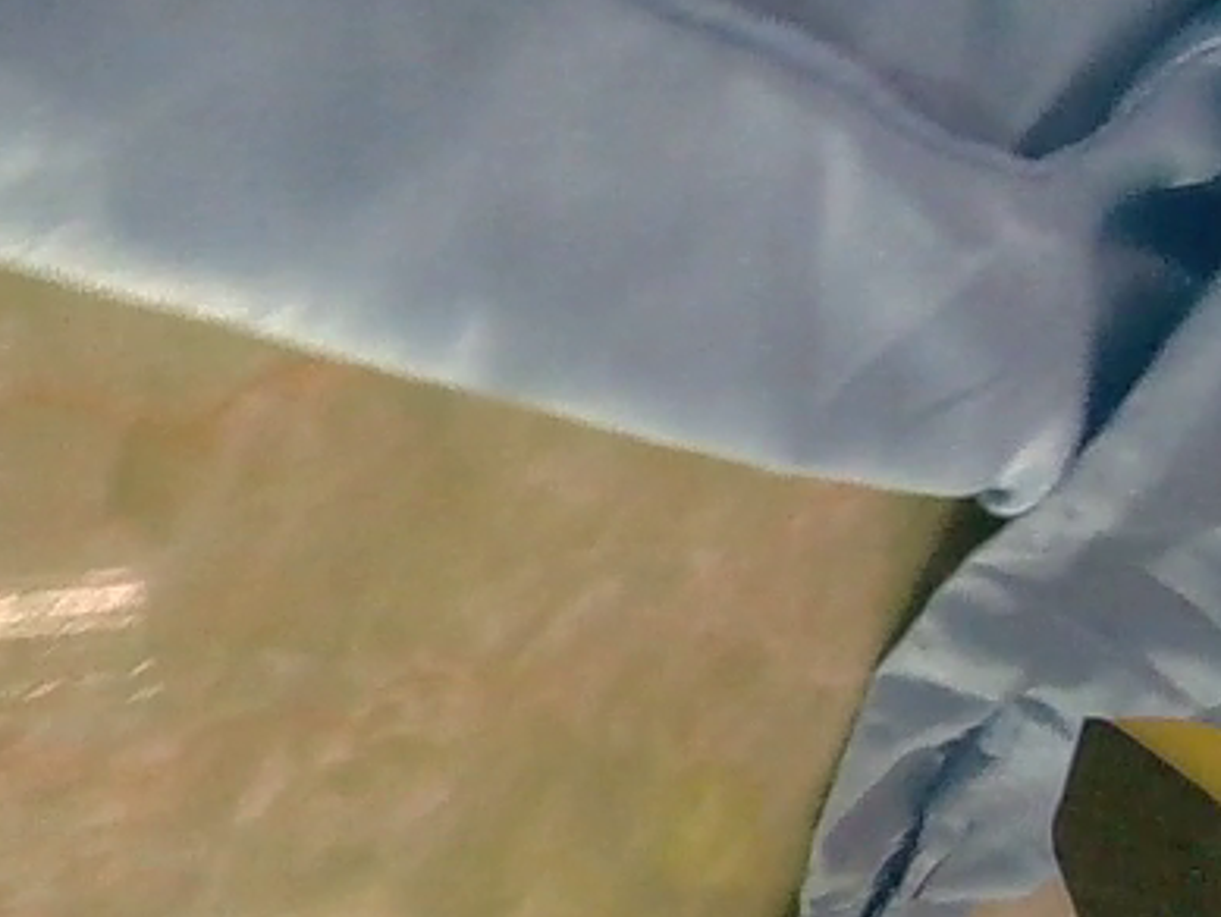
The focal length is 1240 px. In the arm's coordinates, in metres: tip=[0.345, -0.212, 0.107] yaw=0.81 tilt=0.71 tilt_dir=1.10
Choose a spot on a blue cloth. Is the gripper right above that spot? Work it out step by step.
Blue cloth: at (874, 17)
Going straight down, the gripper lands at: (64, 361)
Gap right in the image ~ 0.157 m
Gap up in the image ~ 0.038 m
Image right, in the arm's axes = (cos(yaw), sin(yaw)) = (cos(0.81), sin(0.81)) = (0.689, 0.724)
Image up, in the arm's axes = (-sin(yaw), cos(yaw)) = (-0.724, 0.689)
Move = gap right * image right + gap up * image up = 0.157 * (0.689, 0.724) + 0.038 * (-0.724, 0.689) = (0.081, 0.140) m
Goal = tip + move = (0.345, -0.212) + (0.081, 0.140) = (0.426, -0.072) m
Distance to move = sqrt(0.081**2 + 0.140**2) = 0.162 m
Lined up (within 0.02 m)? 0.162 >= 0.02, so no
